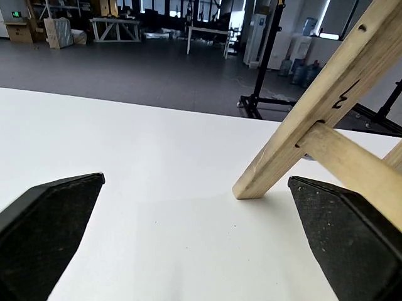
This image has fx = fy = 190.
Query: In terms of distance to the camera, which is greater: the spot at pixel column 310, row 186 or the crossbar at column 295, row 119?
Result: The crossbar at column 295, row 119
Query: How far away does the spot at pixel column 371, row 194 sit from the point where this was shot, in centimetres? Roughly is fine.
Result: Roughly 13 cm
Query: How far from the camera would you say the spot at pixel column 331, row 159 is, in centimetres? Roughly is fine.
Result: Roughly 16 cm
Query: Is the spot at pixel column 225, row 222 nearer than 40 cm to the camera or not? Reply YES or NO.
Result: YES
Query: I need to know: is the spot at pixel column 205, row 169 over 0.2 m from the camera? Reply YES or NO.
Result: YES
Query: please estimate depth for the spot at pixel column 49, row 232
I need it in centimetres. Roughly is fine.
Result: Roughly 6 cm
